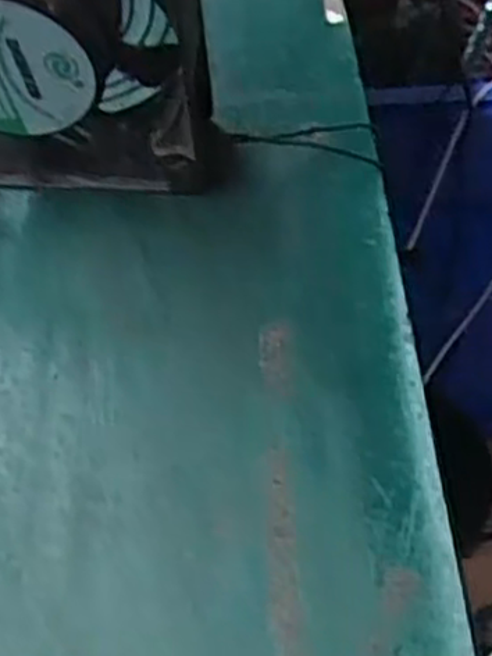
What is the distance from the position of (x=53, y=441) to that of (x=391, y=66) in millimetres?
654

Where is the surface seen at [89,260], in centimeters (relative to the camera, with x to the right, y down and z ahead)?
(-5.5, -2.4, 32.3)

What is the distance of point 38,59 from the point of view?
0.923 feet

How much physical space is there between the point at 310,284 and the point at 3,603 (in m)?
0.142

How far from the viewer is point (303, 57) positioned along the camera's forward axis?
374mm

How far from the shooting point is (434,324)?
3.049 feet

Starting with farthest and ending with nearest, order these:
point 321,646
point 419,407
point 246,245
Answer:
point 246,245 > point 419,407 > point 321,646

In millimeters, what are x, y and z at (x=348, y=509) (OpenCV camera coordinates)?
(29, 53, 275)

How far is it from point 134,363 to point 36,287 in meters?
0.047

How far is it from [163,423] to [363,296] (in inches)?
3.15

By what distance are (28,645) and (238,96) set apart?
213 mm

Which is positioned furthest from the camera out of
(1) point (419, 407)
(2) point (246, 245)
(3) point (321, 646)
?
(2) point (246, 245)

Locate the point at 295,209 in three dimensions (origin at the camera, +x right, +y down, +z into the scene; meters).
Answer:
(0.018, -0.043, 0.333)

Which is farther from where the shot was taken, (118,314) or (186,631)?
(118,314)

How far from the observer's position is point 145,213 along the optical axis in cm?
33.2

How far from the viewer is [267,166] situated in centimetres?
33.4

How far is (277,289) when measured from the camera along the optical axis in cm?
31.9

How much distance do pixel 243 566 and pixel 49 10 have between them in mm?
171

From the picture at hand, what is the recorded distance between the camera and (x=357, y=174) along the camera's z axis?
13.13 inches

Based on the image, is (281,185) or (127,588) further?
(281,185)

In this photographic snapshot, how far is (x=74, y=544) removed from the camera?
27.2 centimetres

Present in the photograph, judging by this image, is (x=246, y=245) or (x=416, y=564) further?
(x=246, y=245)

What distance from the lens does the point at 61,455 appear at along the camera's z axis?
0.939 ft
